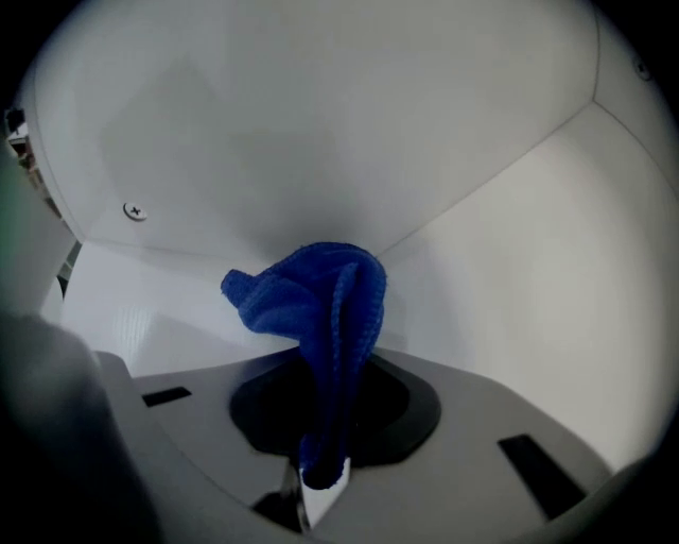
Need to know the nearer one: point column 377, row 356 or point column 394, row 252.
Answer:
point column 377, row 356
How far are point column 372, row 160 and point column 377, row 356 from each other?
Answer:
100 mm
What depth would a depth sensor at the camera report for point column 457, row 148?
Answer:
60 mm
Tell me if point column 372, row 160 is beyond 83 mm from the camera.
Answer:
nope
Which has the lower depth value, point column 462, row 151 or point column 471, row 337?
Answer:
point column 462, row 151
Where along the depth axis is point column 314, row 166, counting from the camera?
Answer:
62 mm
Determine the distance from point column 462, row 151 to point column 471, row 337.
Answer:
112 mm
